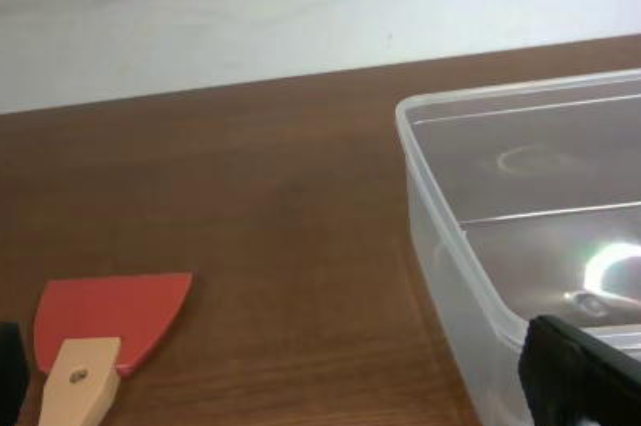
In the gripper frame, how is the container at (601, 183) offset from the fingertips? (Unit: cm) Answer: Shift 21.8cm right, 9.5cm down and 23.9cm forward.
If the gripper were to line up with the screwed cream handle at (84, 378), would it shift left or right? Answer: Left.
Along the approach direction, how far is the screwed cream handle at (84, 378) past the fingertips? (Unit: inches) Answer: Close to 5.0in.
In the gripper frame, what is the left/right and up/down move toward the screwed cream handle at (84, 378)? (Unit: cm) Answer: It's 10.2cm left and 15.3cm down.
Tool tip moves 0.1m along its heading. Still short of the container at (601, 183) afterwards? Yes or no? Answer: Yes.
